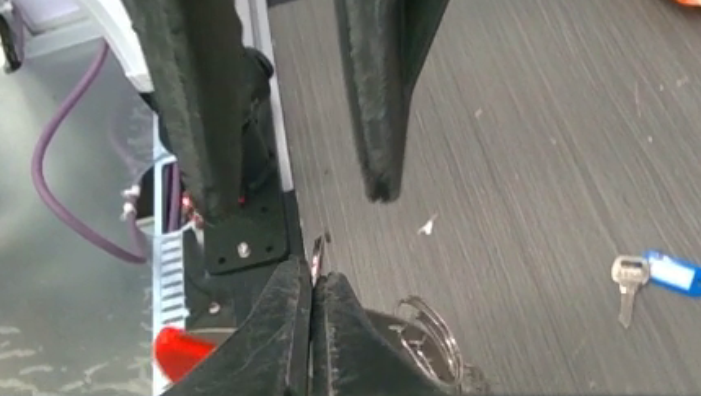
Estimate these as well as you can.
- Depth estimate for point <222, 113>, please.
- 149 mm
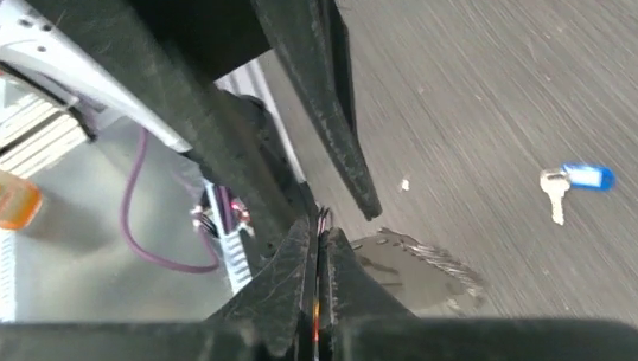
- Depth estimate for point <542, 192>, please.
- 489 mm
